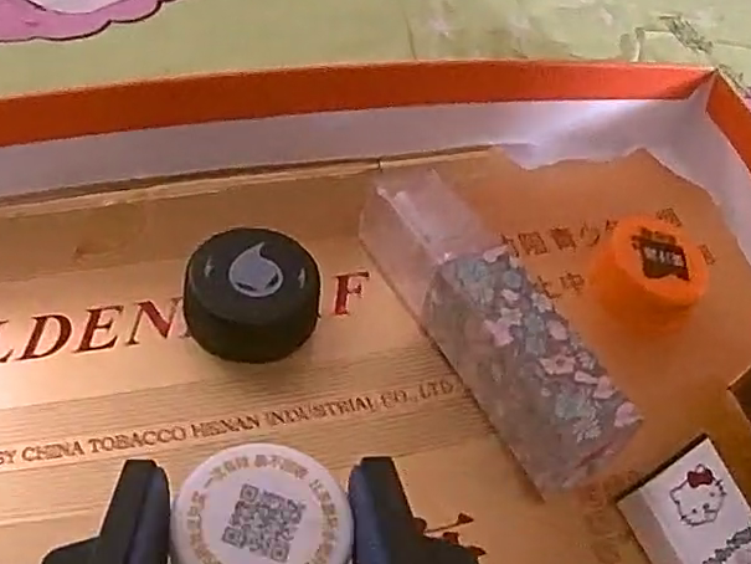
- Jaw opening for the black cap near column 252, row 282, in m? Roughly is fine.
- 0.03 metres
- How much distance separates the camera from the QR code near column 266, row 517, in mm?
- 112 millimetres
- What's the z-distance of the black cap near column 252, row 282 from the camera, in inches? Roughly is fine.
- 6 inches
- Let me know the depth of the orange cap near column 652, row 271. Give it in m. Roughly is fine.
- 0.17 metres
